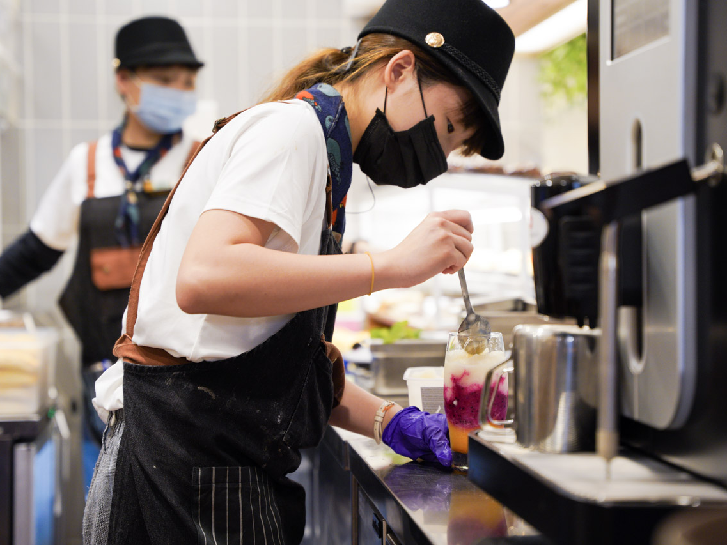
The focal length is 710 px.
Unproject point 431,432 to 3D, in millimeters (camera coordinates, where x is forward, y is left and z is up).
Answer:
(1219, -116, -275)

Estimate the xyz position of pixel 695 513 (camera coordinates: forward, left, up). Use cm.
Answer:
(69, -32, -23)

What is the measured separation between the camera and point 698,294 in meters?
0.75

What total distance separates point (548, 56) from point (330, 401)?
11.6 ft

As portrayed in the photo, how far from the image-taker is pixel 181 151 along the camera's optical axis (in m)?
2.93

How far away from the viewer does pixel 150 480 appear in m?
1.15

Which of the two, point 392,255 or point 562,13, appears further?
point 562,13

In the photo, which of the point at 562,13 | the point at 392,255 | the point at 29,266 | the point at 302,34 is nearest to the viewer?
the point at 392,255

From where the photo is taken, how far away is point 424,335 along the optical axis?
2416mm

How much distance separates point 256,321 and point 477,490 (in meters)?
0.43

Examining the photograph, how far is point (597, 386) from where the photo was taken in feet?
2.73

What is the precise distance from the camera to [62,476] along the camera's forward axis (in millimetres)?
3335

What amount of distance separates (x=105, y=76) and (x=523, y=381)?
12.2 feet

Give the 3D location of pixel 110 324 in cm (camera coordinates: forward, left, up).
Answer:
(282, 100, -20)

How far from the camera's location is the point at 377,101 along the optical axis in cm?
127

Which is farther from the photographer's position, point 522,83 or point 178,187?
point 522,83

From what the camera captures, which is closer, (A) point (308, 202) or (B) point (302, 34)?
(A) point (308, 202)

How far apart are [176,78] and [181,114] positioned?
0.16 m

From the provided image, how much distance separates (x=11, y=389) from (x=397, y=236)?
202 centimetres

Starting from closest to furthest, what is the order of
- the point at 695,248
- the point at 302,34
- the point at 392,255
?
1. the point at 695,248
2. the point at 392,255
3. the point at 302,34

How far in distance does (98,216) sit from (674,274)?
7.91 feet

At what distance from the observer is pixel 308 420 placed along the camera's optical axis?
121cm

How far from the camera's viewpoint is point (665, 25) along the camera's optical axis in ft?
2.62
